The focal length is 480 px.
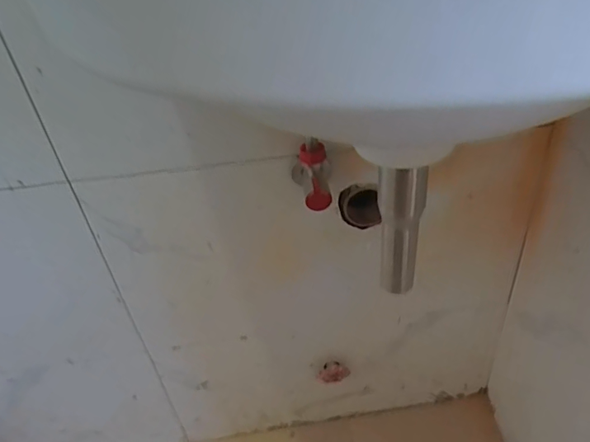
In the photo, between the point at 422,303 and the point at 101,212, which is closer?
the point at 101,212

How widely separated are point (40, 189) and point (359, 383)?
0.575 meters

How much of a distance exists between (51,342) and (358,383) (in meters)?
0.484

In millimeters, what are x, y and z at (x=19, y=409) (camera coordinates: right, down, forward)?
(-434, 298, 787)

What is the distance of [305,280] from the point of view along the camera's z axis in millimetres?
667

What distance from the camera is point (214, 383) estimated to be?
30.67 inches

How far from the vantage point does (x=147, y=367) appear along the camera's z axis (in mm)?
742

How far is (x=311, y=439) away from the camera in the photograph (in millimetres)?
852

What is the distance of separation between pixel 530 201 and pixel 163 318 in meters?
0.524

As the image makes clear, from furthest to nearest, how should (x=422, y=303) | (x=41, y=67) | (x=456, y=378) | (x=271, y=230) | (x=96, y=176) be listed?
(x=456, y=378)
(x=422, y=303)
(x=271, y=230)
(x=96, y=176)
(x=41, y=67)

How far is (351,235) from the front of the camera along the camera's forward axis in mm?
615

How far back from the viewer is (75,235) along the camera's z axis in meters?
0.606

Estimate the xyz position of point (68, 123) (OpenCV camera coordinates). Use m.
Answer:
(-0.230, -0.100, 0.505)

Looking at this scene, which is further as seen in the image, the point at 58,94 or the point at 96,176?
the point at 96,176

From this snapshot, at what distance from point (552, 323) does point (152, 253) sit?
1.705 ft

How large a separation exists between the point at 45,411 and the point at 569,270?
31.57 inches

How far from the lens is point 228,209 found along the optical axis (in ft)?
1.868

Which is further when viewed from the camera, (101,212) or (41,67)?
(101,212)

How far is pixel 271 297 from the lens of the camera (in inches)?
27.01

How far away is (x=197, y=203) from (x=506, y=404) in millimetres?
617

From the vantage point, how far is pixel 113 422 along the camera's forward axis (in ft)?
2.684

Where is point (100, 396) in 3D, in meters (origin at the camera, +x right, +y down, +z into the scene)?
(-0.308, 0.279, 0.782)

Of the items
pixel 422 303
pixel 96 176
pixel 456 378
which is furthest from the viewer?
pixel 456 378
